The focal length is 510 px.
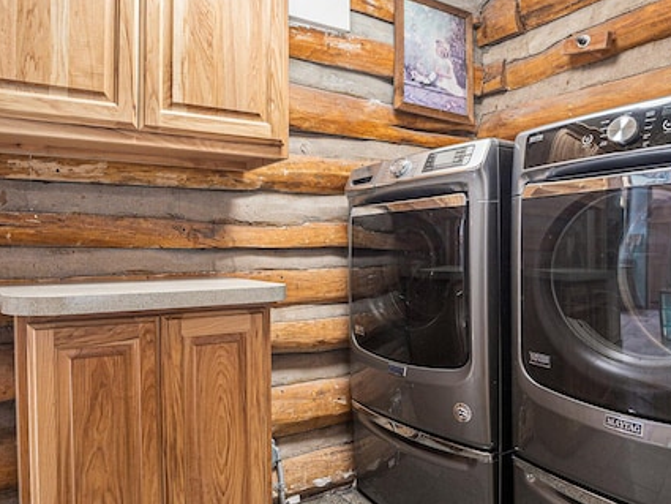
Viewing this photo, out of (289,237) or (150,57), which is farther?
(289,237)

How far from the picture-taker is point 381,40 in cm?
251

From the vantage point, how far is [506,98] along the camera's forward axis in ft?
9.10

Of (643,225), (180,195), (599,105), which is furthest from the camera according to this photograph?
(599,105)

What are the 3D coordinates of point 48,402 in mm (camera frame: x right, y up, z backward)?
(-726, -379, -1216)

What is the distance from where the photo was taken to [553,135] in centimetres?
160

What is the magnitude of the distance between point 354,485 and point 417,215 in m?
1.32

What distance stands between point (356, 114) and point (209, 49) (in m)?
0.95

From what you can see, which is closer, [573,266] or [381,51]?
[573,266]

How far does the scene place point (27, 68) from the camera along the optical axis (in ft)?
4.36

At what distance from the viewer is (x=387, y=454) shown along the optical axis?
2095mm

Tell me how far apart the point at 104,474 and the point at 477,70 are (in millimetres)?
2618

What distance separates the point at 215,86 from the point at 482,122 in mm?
1739

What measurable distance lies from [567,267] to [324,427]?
4.31 feet

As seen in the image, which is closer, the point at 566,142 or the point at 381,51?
the point at 566,142

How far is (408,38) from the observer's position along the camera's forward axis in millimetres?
2567

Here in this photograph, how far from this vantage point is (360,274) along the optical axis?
2225 mm

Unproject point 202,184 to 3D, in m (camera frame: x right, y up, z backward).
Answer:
(-0.54, 0.27, -2.00)

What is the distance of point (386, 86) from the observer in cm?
254

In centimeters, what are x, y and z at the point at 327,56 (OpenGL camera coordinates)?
(-4, 89, -233)

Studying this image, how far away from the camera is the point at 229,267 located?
6.80ft

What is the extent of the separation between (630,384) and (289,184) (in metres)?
1.43

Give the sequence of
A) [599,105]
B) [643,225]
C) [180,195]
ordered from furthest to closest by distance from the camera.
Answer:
[599,105] → [180,195] → [643,225]
